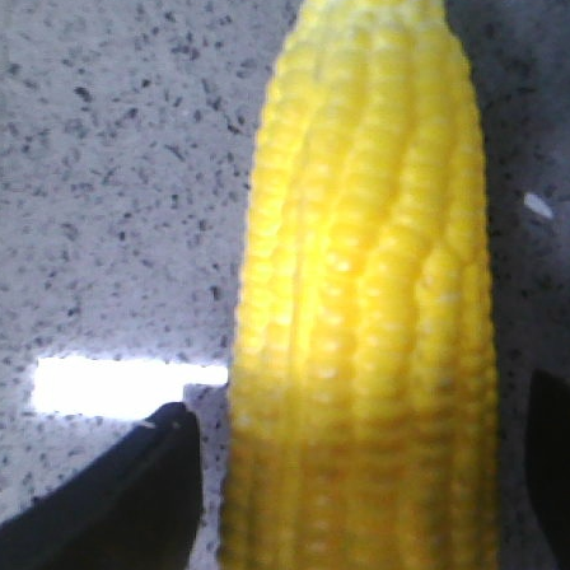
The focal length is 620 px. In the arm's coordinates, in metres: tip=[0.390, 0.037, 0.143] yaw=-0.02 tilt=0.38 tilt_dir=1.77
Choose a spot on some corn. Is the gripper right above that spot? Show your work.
Corn: at (360, 486)
Where the gripper would land: (370, 443)
Error right in the picture ≈ 0.000 m
Error up in the picture ≈ -0.001 m
Picture right, in the arm's axes = (cos(yaw), sin(yaw)) = (cos(-0.02), sin(-0.02)) = (1.000, -0.020)
Picture up, in the arm's axes = (-sin(yaw), cos(yaw)) = (0.020, 1.000)
Move = error right * picture right + error up * picture up = 0.000 * (1.000, -0.020) + (-0.001) * (0.020, 1.000) = (0.000, -0.001) m
Goal = tip + move = (0.390, 0.037) + (0.000, -0.001) = (0.390, 0.036) m
Distance to move = sqrt(0.000^2 + (-0.001)^2) = 0.001 m
Lined up (within 0.02 m)? 0.001 < 0.02, so yes
